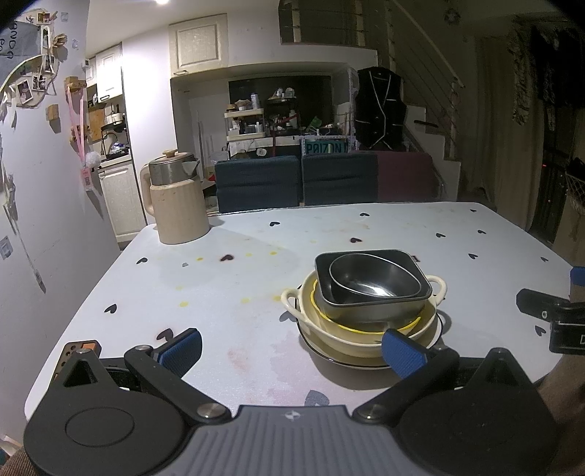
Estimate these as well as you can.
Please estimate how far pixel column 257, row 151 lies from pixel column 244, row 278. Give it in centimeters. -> About 194.6 centimeters apart.
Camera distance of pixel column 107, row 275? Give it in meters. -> Maybe 0.537 meters.
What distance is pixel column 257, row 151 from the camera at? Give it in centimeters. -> Around 216.5 centimeters.
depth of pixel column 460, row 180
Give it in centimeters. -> The camera is 236.1 centimeters from pixel column 460, row 180.
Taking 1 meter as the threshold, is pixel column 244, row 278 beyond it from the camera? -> No.
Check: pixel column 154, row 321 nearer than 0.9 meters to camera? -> Yes.
